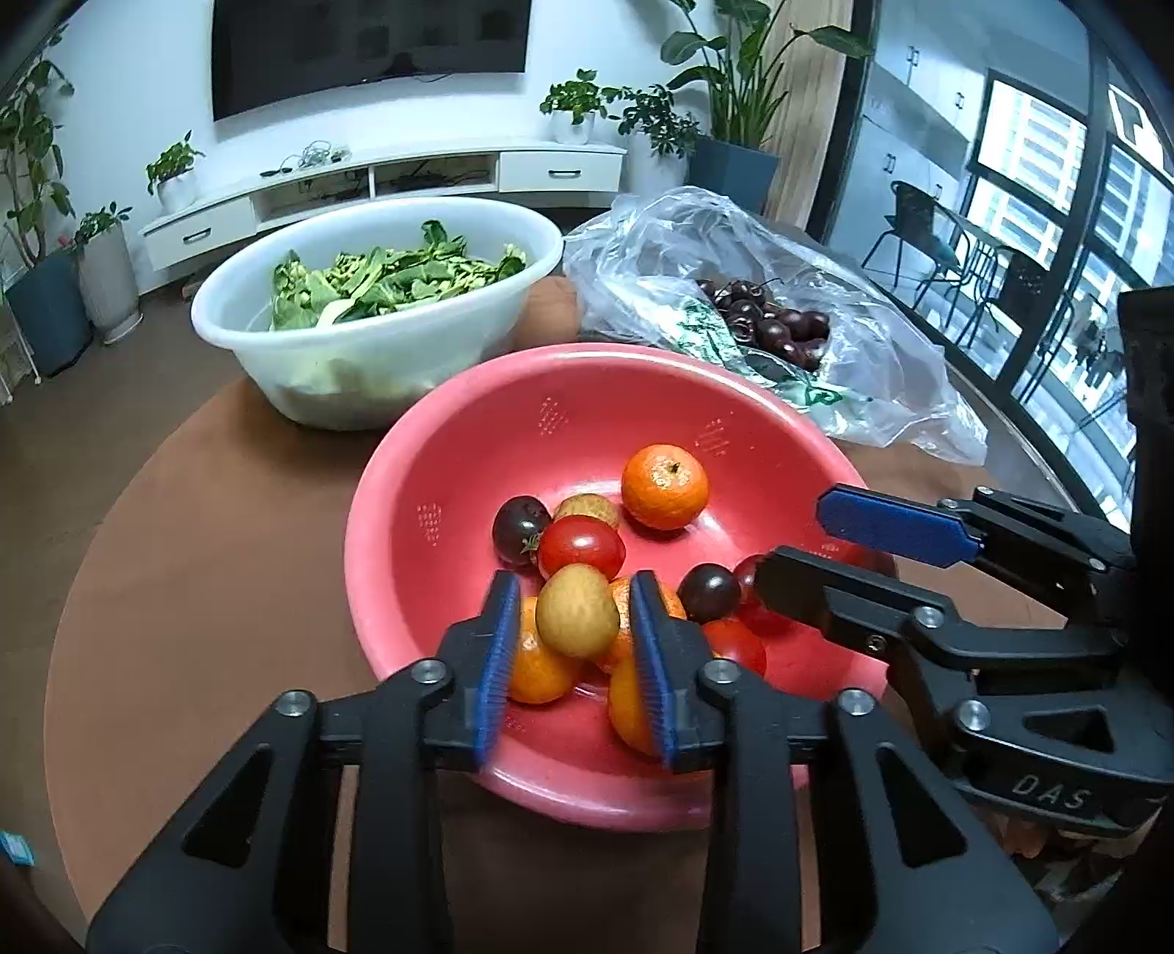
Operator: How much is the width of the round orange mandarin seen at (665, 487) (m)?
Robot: It's about 0.039 metres across.
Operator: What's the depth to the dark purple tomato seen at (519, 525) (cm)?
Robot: I'd estimate 17.7 centimetres.
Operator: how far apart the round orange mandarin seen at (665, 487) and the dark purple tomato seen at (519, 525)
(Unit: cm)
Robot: Just about 6.4 centimetres.
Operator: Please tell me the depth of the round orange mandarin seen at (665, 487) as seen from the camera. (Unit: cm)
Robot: It's 19.1 centimetres away.
